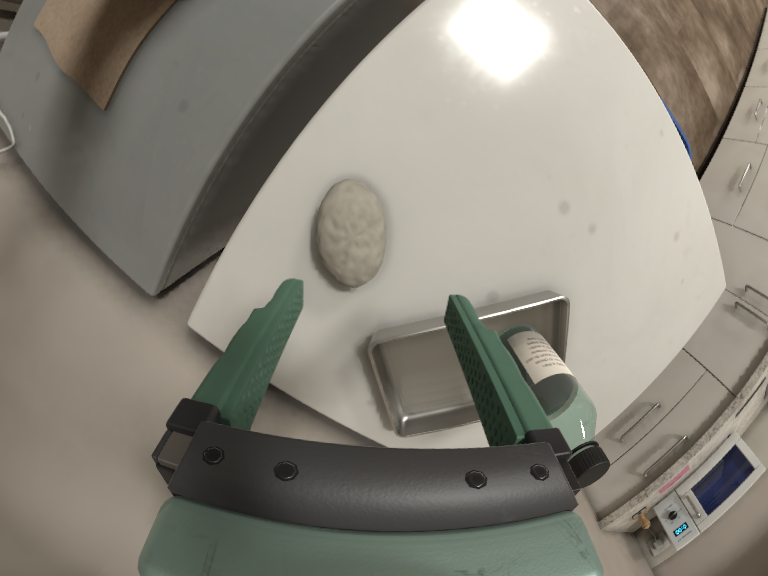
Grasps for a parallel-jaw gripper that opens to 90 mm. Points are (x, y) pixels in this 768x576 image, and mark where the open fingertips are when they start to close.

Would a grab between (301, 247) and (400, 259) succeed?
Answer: Yes

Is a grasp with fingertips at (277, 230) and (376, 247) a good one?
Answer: No

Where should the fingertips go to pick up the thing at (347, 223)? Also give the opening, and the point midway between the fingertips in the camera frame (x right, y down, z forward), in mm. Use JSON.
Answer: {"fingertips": [[305, 230], [397, 232]], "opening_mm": 77, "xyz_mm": [-27, -47, 255]}

